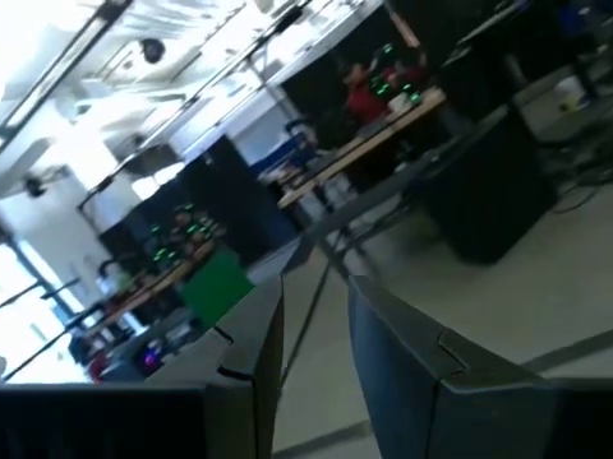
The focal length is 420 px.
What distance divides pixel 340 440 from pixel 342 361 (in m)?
0.54

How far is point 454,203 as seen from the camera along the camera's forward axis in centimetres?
203.5

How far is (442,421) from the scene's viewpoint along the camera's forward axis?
6.1 cm

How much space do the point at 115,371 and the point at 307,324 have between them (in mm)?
1675

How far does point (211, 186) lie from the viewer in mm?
4914

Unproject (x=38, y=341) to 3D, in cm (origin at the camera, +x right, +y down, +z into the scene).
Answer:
(-264.9, 110.7, 397.1)

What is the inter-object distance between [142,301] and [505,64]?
3167 mm

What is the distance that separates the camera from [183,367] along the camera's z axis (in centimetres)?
6.1

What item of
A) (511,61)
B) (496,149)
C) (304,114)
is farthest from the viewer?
(304,114)

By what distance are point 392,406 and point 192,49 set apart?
4.79 metres

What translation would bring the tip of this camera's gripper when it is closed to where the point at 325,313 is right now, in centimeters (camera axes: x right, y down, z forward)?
(12.1, 56.6, 281.7)

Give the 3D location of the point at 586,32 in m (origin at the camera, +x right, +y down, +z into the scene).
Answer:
(1.854, -1.307, 2.815)

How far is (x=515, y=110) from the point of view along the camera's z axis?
2.38 meters

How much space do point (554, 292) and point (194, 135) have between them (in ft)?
13.69

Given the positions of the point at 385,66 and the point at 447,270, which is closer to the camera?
the point at 447,270

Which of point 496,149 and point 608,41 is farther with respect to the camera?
point 608,41

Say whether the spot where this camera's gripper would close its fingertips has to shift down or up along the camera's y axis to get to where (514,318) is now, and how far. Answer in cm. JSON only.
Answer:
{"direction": "down", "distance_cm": 33.7}

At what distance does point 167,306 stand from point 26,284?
178.3cm

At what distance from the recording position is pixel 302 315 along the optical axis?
3.14 metres

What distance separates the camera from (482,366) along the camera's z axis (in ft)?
0.21

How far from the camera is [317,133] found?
142.27 inches

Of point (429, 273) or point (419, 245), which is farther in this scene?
point (419, 245)

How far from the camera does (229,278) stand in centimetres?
363.5

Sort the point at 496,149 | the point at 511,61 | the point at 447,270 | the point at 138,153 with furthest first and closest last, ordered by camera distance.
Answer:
the point at 138,153 > the point at 511,61 > the point at 447,270 > the point at 496,149

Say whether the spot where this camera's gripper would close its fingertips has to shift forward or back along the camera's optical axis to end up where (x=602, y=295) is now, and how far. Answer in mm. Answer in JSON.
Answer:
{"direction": "forward", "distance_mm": 1405}

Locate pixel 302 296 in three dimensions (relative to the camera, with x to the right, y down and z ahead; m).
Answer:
(-0.041, 0.560, 3.489)

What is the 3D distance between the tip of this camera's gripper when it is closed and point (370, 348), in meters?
0.02
